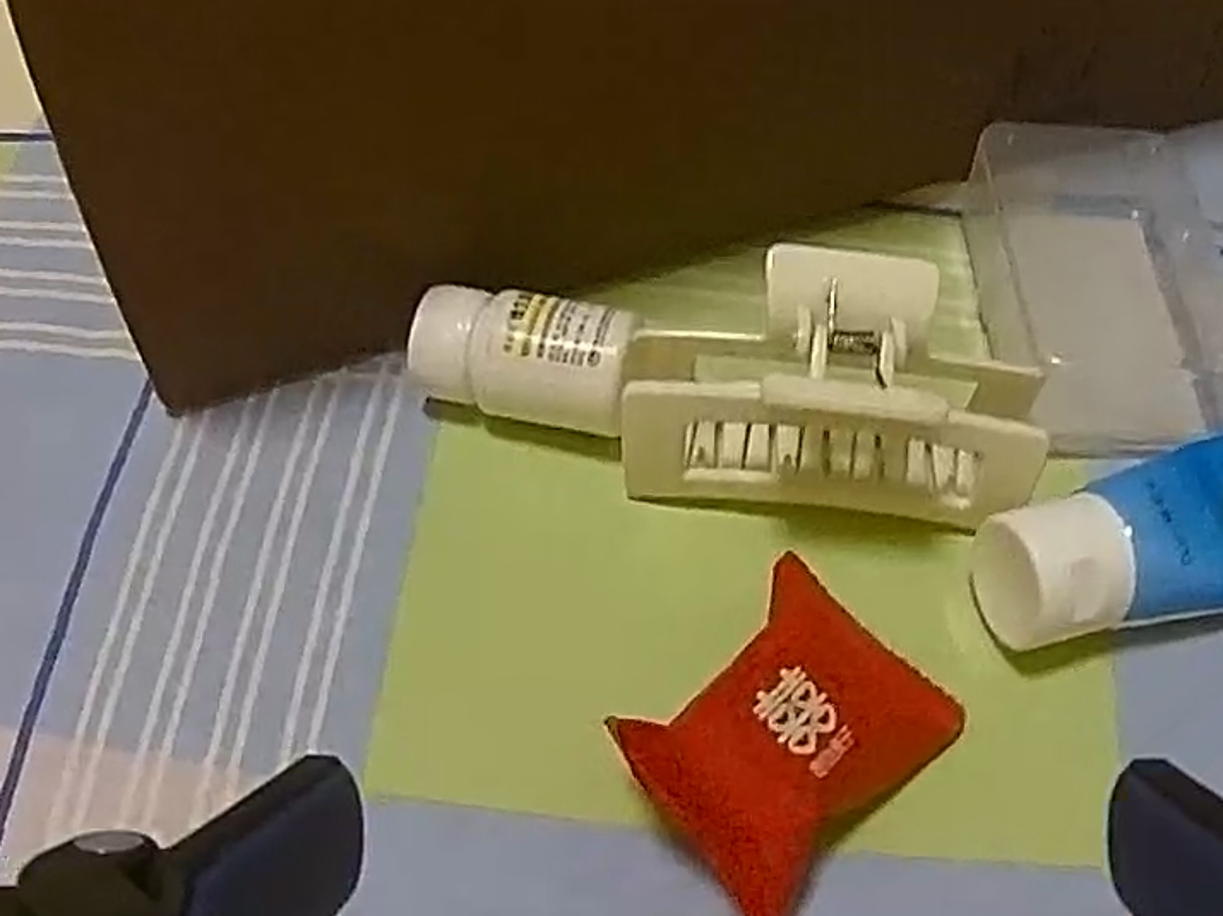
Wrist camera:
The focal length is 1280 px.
[request] Toward the red sachet in the image: is the small white bottle moved up or down?
[reply] down
[request] In the photo, is the small white bottle right or left of the red sachet?
[reply] left
[request] Would a 1.7 centimetres gap between the fingers be wide enough for the small white bottle? Answer yes or no.
[reply] No
